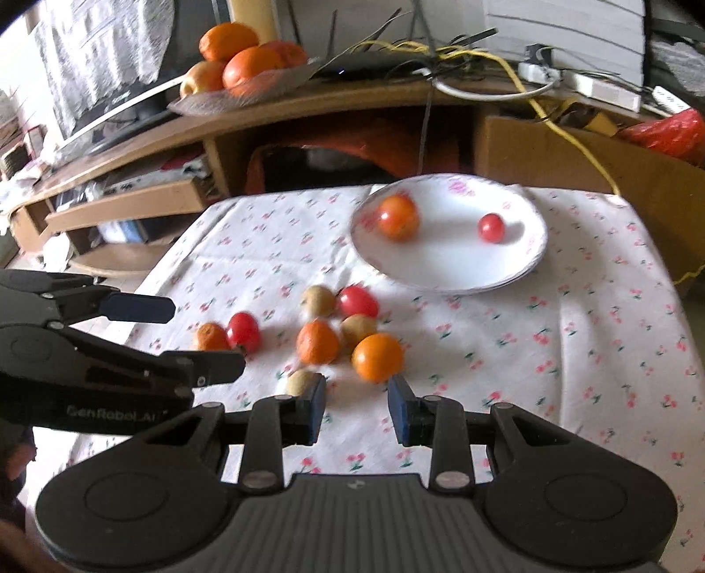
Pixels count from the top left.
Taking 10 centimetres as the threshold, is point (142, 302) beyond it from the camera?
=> Yes.
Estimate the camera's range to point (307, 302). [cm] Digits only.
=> 27.2
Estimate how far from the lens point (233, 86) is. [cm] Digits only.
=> 35.1
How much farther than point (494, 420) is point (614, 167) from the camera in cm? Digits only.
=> 21.4
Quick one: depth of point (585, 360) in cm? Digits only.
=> 19.9
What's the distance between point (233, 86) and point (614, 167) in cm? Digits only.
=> 51.3
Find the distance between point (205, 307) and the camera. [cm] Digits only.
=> 31.7
